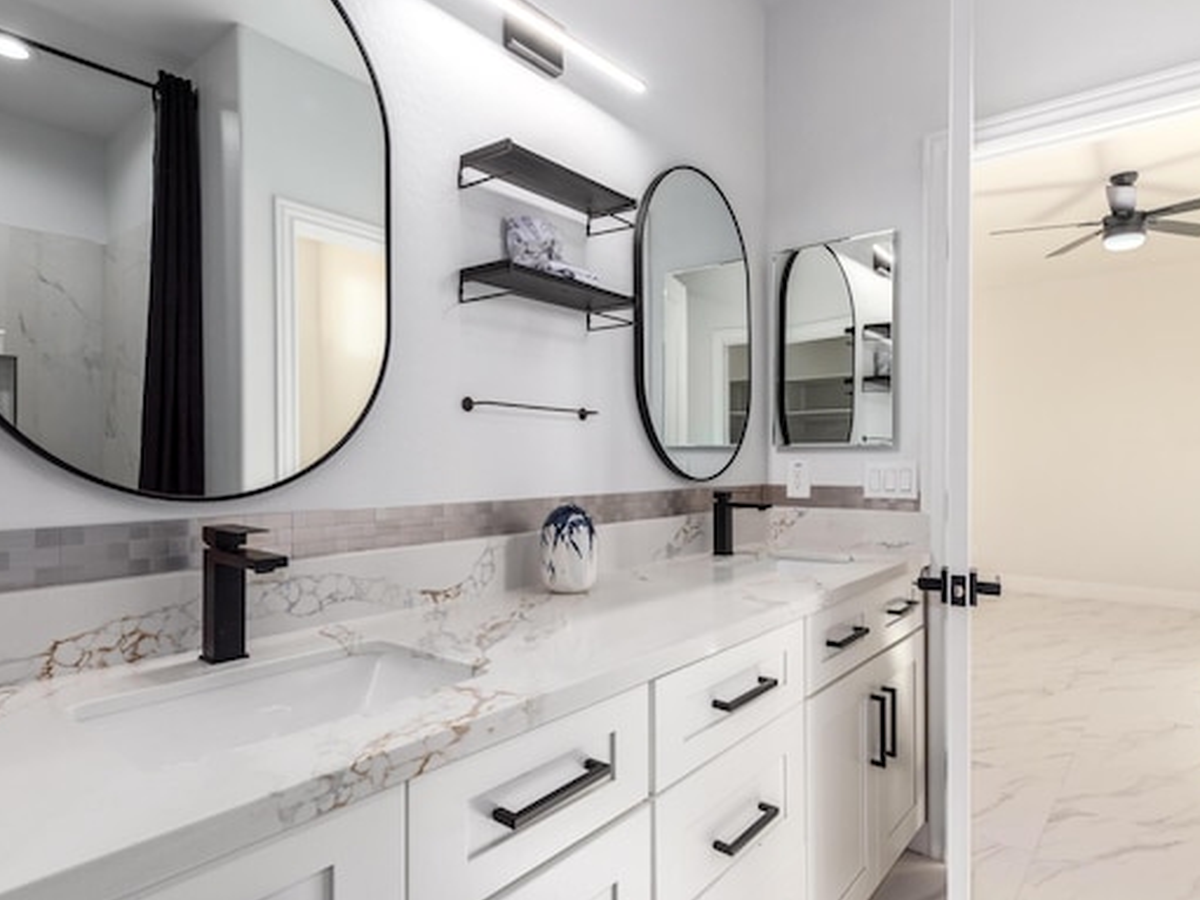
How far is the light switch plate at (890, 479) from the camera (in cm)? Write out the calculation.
Edges: (863, 483), (918, 483)
Physical size ≈ 17.0 cm
Size in the image = 918 - 863 = 55 px
Focal length ≈ 730 px
Depth = focal length * physical size / size in the image = 730 * 17.0 / 55 = 225.6 cm
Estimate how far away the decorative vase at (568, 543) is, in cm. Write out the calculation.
Edges: (569, 503), (568, 594)
Physical size ≈ 19.1 cm
Size in the image = sqrt((569 - 568)^2 + (594 - 503)^2) = 91 px
Depth = focal length * physical size / size in the image = 730 * 19.1 / 91 = 153.2 cm
